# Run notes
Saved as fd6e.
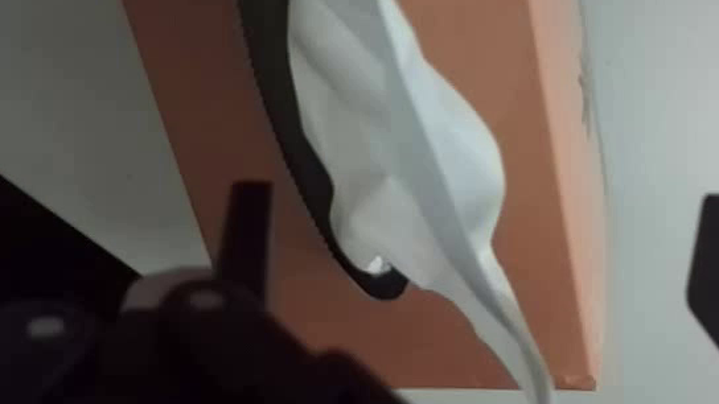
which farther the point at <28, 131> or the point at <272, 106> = point at <28, 131>
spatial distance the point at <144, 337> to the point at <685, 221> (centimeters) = 32.8
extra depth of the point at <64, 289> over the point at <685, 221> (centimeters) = 23.6
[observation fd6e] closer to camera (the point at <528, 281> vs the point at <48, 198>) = point at <528, 281>
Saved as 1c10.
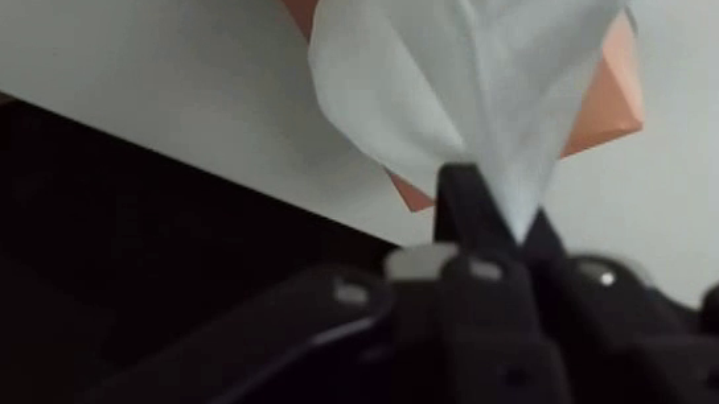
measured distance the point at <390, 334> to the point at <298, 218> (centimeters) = 67.2
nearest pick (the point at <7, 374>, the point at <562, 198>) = point at <562, 198>
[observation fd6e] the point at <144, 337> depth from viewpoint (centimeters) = 12.0
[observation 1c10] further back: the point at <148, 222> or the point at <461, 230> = point at <148, 222>
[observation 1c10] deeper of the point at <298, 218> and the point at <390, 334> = point at <298, 218>
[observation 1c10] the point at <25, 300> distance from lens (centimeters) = 77.1
